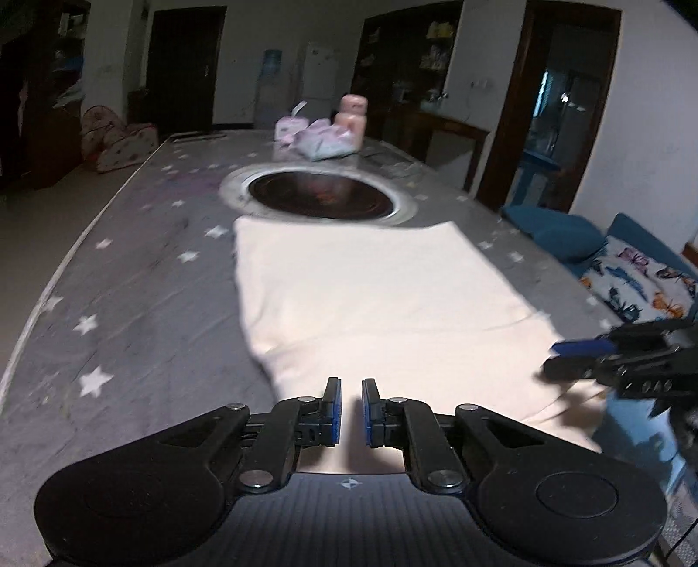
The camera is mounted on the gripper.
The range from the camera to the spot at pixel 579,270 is 1.27 m.
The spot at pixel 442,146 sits 2.69 m from the camera.
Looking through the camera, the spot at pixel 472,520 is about 0.05 m away.
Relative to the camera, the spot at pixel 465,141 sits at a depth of 2.41 m.
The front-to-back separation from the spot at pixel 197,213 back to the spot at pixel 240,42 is 2.77 m.
